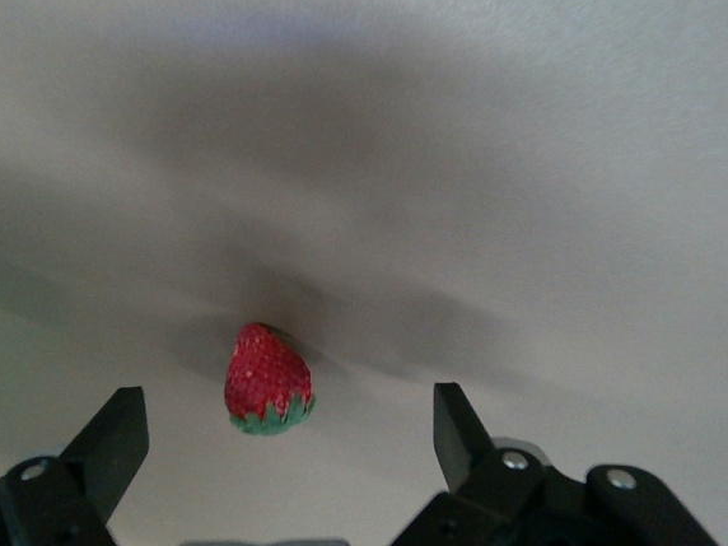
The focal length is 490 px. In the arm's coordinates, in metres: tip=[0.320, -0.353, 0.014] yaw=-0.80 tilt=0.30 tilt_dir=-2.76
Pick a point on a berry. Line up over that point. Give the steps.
Berry: at (267, 381)
Where the gripper would land: (291, 421)
Offset right in the image ≈ -0.007 m
Offset up in the image ≈ 0.014 m
Image right, in the arm's axes = (cos(yaw), sin(yaw)) = (cos(-0.80), sin(-0.80)) = (0.697, -0.717)
Image up, in the arm's axes = (-sin(yaw), cos(yaw)) = (0.717, 0.697)
Move = offset right × image right + offset up × image up = -0.007 × (0.697, -0.717) + 0.014 × (0.717, 0.697) = (0.005, 0.015) m
New position = tip + move = (0.320, -0.353) + (0.005, 0.015) = (0.325, -0.338) m
Distance to move = √(0.005² + 0.015²) = 0.016 m
Lined up before moving (within 0.02 m)? 0.016 < 0.02, so yes
